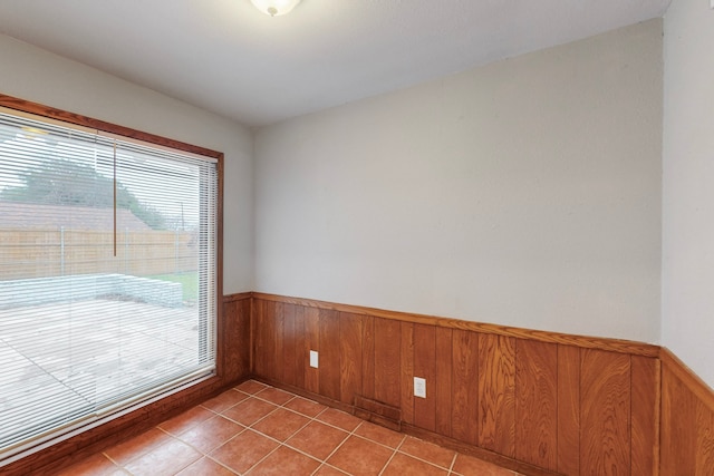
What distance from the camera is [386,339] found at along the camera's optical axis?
2070mm

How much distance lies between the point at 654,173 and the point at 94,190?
3103 mm

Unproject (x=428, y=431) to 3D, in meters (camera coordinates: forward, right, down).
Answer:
(1.90, 0.47, 1.28)

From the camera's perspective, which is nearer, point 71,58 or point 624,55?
point 624,55

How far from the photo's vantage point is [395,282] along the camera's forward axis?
6.71 ft

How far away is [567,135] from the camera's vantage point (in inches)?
60.3

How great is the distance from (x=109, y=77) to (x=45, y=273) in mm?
1285

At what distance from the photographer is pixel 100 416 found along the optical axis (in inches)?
72.4

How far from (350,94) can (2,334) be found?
97.1 inches

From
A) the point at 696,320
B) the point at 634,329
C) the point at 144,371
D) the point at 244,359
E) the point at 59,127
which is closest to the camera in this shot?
the point at 696,320

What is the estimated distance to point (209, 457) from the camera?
1.74m

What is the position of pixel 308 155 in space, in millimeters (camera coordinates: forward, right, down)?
(2455, -412, -701)

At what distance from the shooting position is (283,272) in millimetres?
2611

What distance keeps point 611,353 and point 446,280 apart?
87 centimetres

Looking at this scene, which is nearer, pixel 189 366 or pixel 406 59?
pixel 406 59

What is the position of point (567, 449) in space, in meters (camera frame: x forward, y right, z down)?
(1.54, 1.12, 1.13)

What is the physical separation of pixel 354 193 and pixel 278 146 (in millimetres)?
957

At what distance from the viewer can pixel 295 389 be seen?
250 centimetres

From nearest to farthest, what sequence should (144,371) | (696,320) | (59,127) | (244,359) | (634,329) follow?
1. (696,320)
2. (634,329)
3. (59,127)
4. (144,371)
5. (244,359)

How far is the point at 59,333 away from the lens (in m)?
1.69

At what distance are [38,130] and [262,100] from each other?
1311 mm

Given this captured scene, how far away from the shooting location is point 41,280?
164 centimetres

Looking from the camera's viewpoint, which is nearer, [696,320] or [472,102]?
[696,320]
